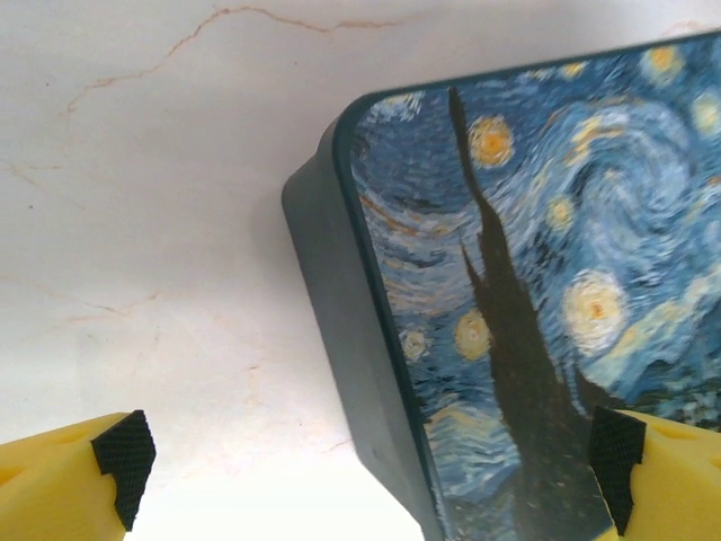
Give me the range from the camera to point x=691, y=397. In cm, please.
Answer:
13.9
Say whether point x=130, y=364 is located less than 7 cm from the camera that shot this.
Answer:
no
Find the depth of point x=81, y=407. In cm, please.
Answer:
14.2
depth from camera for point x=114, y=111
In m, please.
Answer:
0.146
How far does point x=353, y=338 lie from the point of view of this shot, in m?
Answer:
0.129
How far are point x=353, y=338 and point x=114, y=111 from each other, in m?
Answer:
0.109
